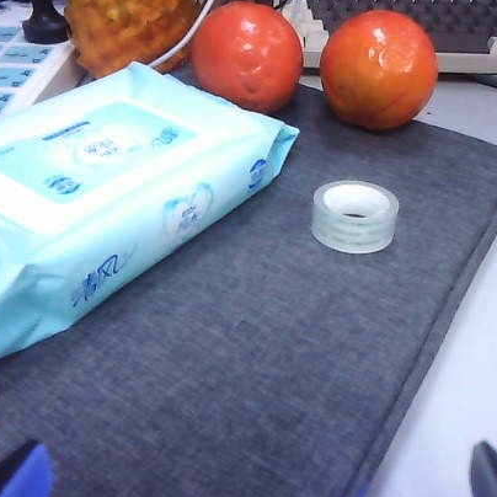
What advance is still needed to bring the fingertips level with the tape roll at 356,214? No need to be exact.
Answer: The tape roll at 356,214 is 0.19 metres ahead.
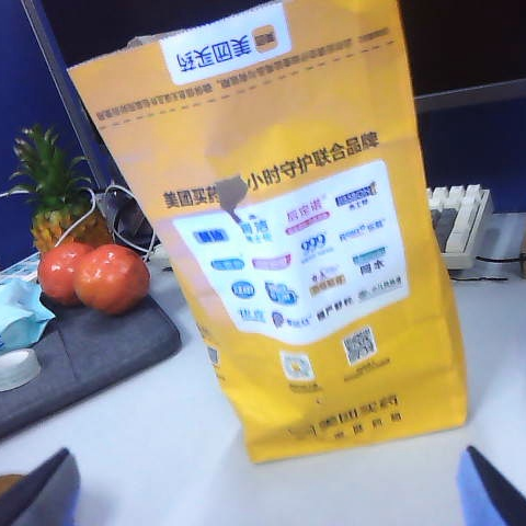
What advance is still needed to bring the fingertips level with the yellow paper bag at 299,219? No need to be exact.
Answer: The yellow paper bag at 299,219 is 0.16 metres ahead.
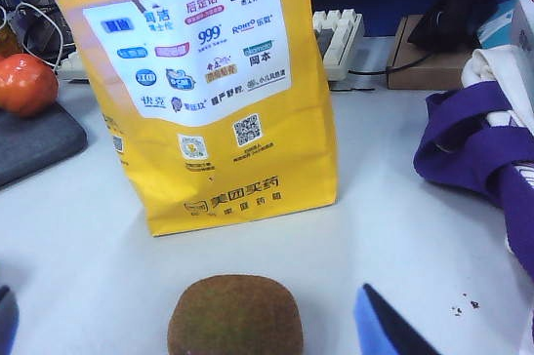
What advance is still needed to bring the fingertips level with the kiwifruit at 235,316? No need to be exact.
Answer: The kiwifruit at 235,316 is 0.08 metres ahead.
